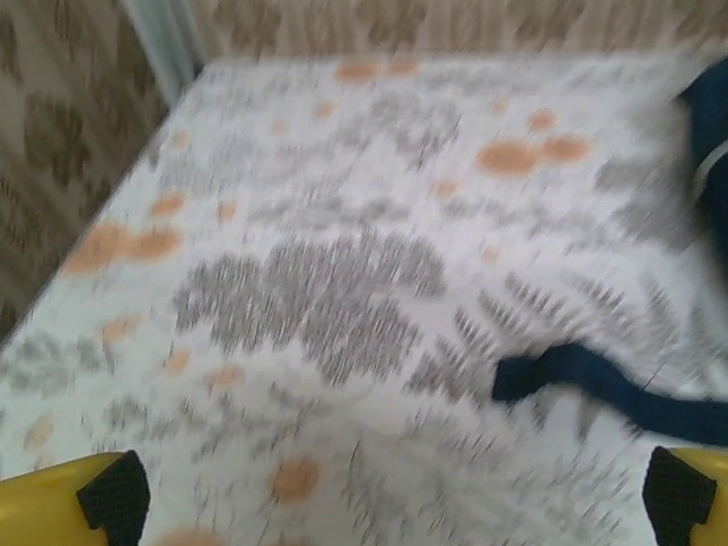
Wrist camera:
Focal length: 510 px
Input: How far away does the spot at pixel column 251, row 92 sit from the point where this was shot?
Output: 45.6 cm.
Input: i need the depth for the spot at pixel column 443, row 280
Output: 28.5 cm.
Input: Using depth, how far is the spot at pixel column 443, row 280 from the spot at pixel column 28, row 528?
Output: 23.7 cm.
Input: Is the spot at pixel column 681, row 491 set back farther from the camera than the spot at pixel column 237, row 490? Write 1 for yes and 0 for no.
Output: 0
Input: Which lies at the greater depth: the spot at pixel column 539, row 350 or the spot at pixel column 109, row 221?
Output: The spot at pixel column 109, row 221.
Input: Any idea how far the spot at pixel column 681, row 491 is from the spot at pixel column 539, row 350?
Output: 17.1 cm.
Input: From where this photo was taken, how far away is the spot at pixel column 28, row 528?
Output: 6.7 cm.
